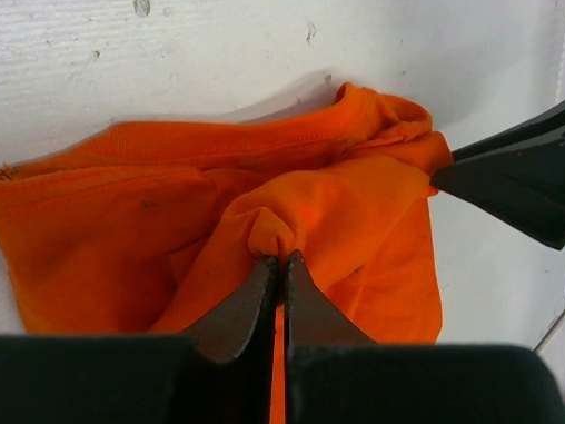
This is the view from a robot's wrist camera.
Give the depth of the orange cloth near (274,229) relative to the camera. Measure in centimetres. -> Around 15.5 centimetres.
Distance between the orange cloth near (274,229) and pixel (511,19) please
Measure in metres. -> It's about 0.333 metres.
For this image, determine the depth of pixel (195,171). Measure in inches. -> 7.4 inches.
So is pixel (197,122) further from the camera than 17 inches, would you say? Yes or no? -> No
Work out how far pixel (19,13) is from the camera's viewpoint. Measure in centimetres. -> 14.5 centimetres from the camera.
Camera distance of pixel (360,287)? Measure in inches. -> I'd estimate 10.0 inches.
